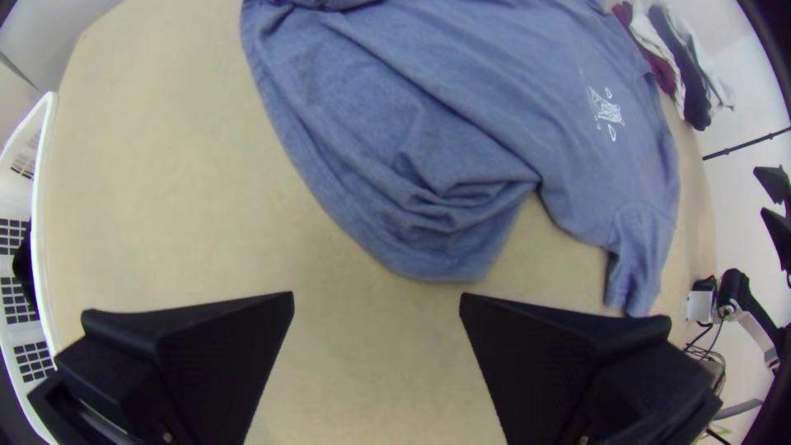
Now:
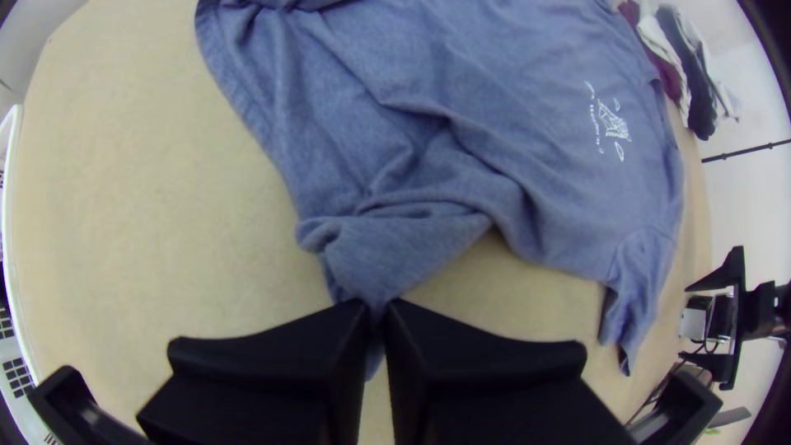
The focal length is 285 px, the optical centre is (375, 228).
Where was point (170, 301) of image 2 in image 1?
[214, 253]
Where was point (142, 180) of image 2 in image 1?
[193, 150]
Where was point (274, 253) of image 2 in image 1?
[315, 207]
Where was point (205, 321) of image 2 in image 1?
[247, 270]
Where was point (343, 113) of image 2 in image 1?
[371, 97]
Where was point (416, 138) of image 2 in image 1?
[431, 116]
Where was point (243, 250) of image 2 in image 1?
[288, 205]
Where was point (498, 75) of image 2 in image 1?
[496, 69]
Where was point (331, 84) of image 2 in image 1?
[361, 75]
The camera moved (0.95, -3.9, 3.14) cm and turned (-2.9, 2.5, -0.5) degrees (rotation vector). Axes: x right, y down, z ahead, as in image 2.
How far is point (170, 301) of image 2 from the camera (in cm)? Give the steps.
Match in image 1: (214, 253)
Lens distortion: too large to triangulate
Depth by eye ≈ 14.4 cm
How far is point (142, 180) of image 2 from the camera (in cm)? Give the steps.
Match in image 1: (193, 150)
Lens distortion: too large to triangulate
Depth by eye ≈ 14.4 cm
